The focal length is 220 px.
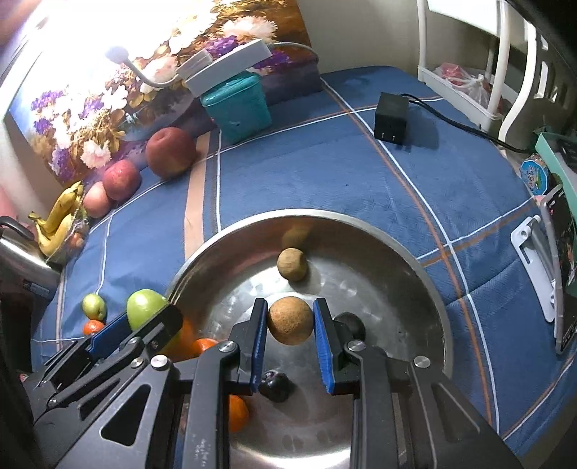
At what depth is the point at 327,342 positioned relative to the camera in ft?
0.268

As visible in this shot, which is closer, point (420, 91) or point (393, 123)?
point (393, 123)

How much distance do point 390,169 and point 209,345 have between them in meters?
0.236

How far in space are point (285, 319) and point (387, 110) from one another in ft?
0.773

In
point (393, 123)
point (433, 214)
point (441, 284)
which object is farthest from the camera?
point (393, 123)

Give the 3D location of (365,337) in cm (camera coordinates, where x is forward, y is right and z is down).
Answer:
(13.8, 5.4, 6.2)

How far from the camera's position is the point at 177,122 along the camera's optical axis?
29.7 centimetres

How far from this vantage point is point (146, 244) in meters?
0.245

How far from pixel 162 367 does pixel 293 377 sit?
0.388 feet

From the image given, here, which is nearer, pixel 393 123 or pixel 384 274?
pixel 384 274

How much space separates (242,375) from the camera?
6.7 cm

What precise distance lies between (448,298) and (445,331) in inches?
1.76

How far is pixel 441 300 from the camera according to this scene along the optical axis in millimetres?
118

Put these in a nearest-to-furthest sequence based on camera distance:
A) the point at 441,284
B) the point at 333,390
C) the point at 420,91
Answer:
1. the point at 333,390
2. the point at 441,284
3. the point at 420,91

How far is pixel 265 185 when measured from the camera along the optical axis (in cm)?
23.0

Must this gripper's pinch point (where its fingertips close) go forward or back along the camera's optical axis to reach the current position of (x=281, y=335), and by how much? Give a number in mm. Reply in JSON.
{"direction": "back", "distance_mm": 19}

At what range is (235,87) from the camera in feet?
0.704

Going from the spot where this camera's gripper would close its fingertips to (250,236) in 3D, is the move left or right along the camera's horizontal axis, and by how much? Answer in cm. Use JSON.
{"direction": "left", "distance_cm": 3.2}

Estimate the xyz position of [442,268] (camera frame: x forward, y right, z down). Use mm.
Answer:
(151, 129, 17)

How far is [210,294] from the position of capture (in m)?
0.190

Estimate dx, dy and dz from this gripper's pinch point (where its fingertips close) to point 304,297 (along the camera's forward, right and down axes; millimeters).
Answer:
(47, 12, 3)

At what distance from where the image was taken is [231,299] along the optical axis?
0.623 ft

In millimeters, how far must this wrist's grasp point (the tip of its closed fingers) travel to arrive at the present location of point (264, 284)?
63

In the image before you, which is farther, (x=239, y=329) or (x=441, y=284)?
(x=441, y=284)

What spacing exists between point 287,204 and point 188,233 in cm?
11.5

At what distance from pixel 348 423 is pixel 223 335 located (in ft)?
0.422

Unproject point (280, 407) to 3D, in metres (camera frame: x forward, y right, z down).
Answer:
(0.142, -0.005, 0.127)
